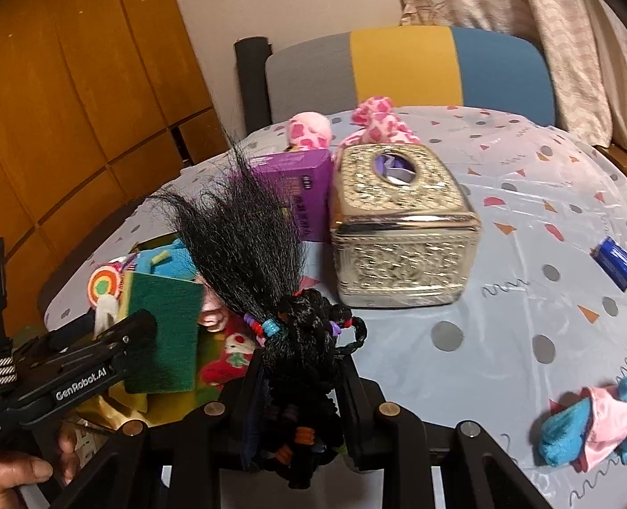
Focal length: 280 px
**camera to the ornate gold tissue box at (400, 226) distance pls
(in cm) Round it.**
19 cm

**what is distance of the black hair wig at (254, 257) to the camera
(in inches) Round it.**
5 in

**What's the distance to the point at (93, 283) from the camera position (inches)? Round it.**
10 in

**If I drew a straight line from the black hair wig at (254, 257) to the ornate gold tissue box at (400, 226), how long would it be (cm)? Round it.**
12 cm

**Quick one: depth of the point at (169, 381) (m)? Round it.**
0.19 m

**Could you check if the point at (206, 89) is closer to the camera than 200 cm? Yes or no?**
Yes

